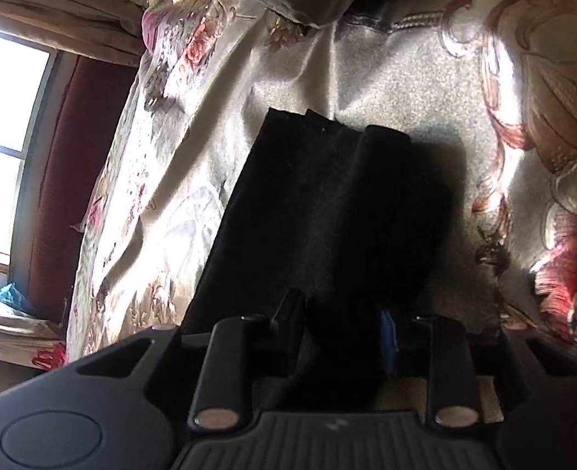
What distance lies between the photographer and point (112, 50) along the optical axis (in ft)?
5.799

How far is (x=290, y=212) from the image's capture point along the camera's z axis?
15.7cm

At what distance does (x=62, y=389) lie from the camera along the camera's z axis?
0.202 ft

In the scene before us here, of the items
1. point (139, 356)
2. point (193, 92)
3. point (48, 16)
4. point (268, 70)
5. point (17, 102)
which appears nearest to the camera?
point (139, 356)

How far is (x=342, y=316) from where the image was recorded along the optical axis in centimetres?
12.0

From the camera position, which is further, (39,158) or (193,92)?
(39,158)

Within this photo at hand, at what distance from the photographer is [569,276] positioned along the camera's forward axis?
7.8 centimetres

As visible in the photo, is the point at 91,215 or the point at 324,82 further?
the point at 91,215

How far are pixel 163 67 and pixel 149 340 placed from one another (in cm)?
65.4

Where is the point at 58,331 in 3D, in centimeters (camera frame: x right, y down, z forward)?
(-141.0, 60.6, 216.0)

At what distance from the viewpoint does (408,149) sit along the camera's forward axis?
12.0cm

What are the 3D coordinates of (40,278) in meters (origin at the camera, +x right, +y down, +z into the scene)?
(-1.478, 0.282, 2.088)

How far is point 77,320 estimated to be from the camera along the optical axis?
3.706 feet

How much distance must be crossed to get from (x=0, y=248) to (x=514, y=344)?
2.820 m

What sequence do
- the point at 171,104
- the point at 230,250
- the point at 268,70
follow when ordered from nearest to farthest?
the point at 230,250 → the point at 268,70 → the point at 171,104

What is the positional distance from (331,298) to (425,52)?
0.094 m

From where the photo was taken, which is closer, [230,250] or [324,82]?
[230,250]

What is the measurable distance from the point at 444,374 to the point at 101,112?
2.190 m

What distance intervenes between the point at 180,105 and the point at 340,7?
16.75 inches

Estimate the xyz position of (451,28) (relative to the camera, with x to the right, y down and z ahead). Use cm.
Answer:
(5.5, -7.1, 12.0)

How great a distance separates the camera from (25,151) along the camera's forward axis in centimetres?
197.6

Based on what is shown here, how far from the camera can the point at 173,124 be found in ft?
1.748

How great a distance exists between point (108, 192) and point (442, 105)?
37.40 inches
